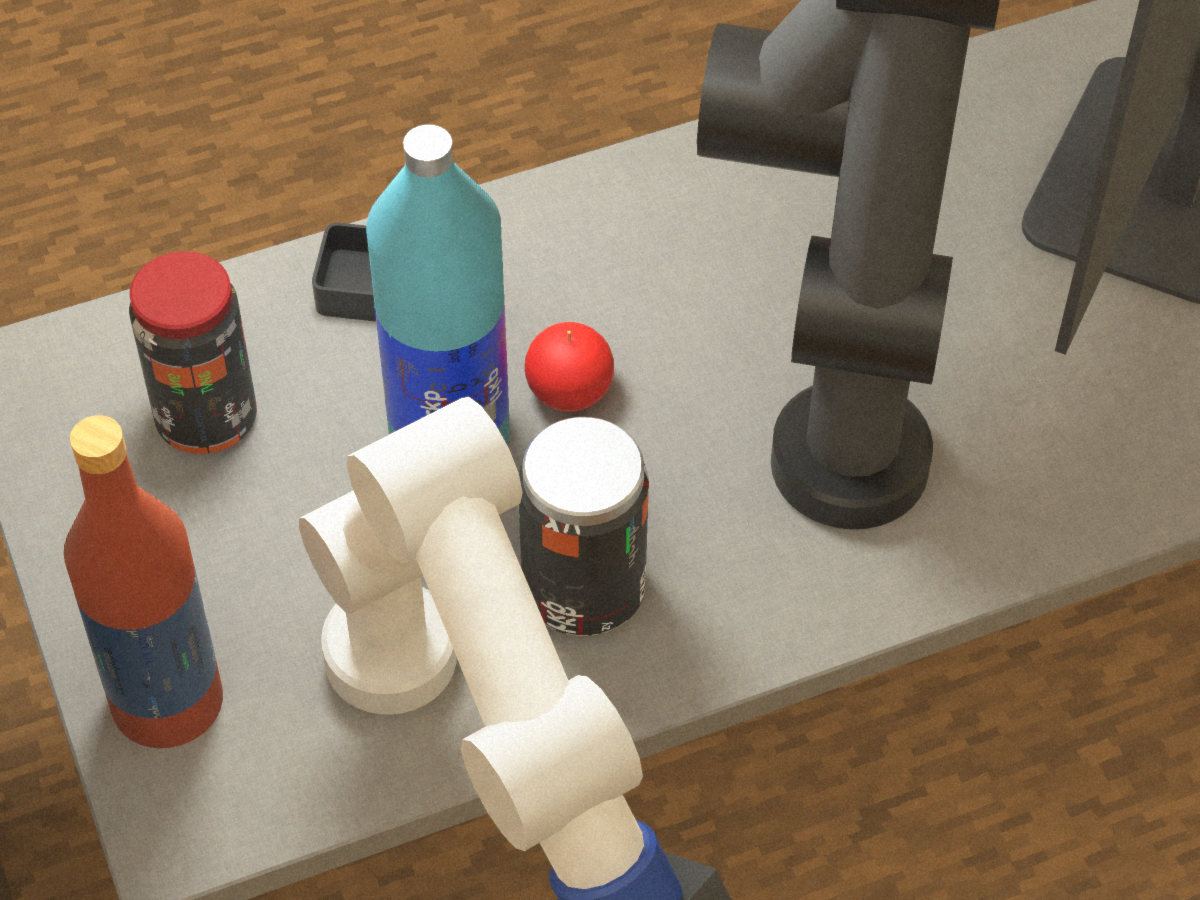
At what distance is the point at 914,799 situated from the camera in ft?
7.664

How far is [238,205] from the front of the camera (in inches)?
108.70

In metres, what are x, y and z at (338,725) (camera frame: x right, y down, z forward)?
(-0.176, 0.185, 1.690)

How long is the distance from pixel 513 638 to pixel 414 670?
319 mm

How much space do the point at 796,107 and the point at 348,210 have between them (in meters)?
1.250

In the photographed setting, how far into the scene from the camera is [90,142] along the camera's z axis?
9.236ft

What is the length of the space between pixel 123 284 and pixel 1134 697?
113.9 centimetres

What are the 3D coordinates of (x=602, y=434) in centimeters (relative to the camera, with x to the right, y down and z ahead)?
(0.2, -1.0, 164.9)

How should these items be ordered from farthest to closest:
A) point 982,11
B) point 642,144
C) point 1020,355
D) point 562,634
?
point 642,144 → point 1020,355 → point 562,634 → point 982,11

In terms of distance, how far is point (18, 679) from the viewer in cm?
240.8

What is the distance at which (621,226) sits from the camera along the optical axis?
1950mm

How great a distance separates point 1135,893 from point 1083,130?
721 millimetres

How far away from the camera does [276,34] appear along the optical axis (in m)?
2.915

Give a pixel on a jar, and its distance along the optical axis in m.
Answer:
[584,525], 1.622 m

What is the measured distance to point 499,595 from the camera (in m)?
1.375

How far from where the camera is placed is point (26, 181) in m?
2.781

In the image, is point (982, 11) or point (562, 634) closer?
point (982, 11)

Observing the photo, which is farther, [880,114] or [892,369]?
[892,369]
